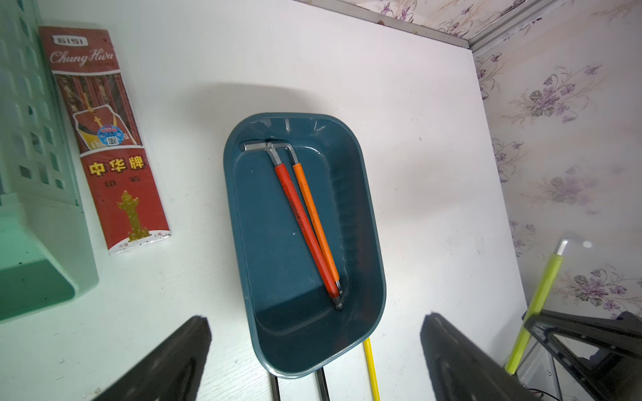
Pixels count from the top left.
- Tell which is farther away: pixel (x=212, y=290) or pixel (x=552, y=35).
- Pixel (x=552, y=35)
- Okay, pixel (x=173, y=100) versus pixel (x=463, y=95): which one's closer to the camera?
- Pixel (x=173, y=100)
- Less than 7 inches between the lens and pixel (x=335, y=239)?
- No
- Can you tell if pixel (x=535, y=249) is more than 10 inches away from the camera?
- Yes
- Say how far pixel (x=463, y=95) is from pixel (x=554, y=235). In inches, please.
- 16.3 inches
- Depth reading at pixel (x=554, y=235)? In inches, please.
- 22.9 inches
